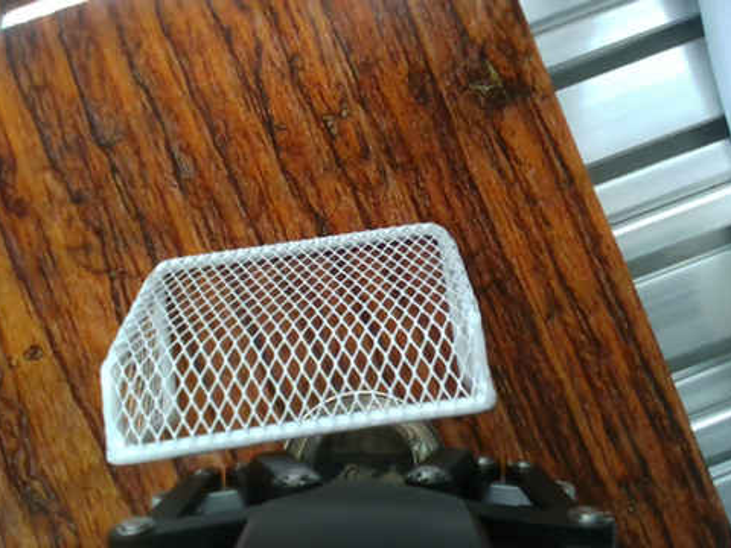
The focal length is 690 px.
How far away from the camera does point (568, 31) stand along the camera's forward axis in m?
0.276

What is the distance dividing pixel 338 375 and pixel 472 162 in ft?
0.329

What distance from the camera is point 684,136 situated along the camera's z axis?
275 mm

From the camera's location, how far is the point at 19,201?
27.6 cm

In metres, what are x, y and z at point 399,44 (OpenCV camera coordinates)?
(0.014, -0.092, 0.275)

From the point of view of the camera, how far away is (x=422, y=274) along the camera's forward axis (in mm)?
272

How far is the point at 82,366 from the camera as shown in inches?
10.81

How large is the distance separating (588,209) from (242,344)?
147 mm

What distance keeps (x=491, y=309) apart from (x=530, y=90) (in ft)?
0.292

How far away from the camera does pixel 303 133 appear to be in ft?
0.901

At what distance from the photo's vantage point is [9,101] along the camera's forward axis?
0.277 metres

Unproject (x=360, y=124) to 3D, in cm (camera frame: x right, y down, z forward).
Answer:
(-0.2, -6.0, 27.5)

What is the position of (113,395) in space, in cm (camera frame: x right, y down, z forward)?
(-7.6, 3.6, 21.0)

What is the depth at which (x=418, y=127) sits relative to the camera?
0.274m

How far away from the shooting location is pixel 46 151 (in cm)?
27.6

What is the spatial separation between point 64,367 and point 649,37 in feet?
0.879

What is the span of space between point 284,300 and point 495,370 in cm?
8.9

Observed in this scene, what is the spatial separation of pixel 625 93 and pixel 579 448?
143mm
